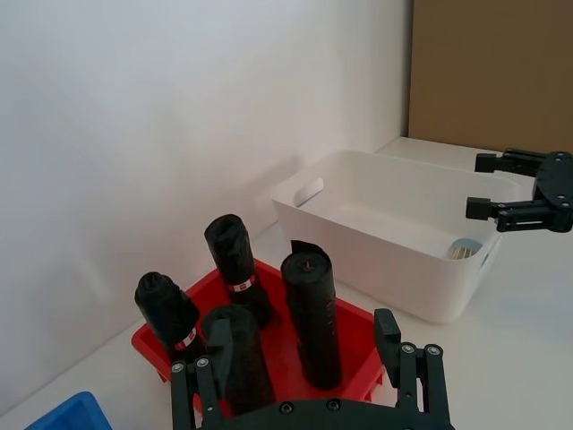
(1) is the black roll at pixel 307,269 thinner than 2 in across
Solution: Yep
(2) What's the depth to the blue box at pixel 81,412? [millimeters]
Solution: 338 mm or so.
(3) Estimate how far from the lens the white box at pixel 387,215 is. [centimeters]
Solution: The depth is 61.8 cm.
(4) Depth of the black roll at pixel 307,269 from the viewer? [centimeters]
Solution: 30.8 cm, roughly.
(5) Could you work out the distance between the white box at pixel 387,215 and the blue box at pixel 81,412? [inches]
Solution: Around 19.8 in, point to point.
